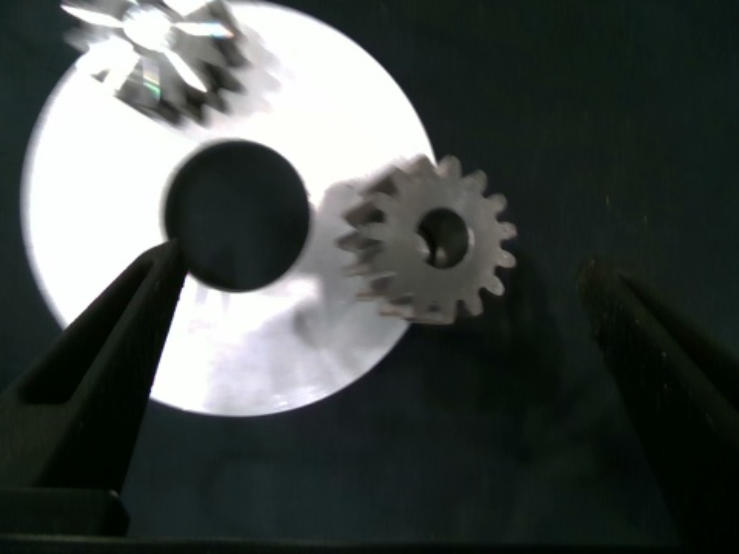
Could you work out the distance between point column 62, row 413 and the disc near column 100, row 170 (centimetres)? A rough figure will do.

Approximately 11 centimetres.

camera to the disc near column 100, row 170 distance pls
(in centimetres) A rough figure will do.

Approximately 16 centimetres.

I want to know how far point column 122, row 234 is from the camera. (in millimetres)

Approximately 159 millimetres.

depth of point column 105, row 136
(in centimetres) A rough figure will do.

Approximately 15 centimetres.

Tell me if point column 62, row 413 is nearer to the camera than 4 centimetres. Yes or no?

No.

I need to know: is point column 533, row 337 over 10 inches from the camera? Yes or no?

No.

